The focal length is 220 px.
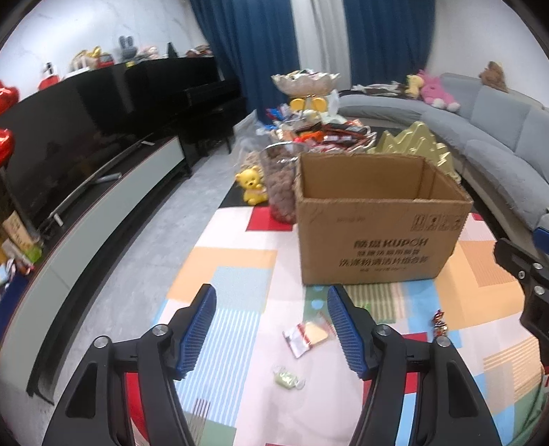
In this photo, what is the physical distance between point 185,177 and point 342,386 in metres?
1.87

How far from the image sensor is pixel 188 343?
0.232ft

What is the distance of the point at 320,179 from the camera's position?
35.8 cm

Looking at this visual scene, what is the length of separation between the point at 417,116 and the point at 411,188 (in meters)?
1.71

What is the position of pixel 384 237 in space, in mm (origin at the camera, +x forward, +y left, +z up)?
(239, -133, -16)

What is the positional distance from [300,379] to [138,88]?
1.99 m

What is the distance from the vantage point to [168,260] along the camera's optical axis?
1004 mm

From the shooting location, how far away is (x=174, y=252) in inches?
40.98

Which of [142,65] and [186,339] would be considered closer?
[186,339]

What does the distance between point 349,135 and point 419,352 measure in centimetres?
51.5

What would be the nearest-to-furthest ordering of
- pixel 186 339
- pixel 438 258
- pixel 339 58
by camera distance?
pixel 186 339 → pixel 438 258 → pixel 339 58

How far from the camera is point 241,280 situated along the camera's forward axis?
34.9 cm

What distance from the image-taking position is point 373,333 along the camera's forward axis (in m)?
0.07

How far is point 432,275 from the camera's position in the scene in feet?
0.90

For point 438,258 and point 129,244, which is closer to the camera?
point 438,258

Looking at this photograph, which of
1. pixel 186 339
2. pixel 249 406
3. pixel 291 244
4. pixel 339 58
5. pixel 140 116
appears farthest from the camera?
pixel 339 58

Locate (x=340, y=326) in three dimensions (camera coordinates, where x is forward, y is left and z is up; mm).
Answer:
(92, -32, -49)

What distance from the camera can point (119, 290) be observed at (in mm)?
870

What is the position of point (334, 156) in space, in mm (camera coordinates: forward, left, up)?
(332, -96, 107)

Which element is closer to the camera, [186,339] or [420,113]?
[186,339]

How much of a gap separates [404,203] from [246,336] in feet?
0.86

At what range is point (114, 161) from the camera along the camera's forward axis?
1197 mm

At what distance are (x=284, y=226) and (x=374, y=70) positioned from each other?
2.60 m
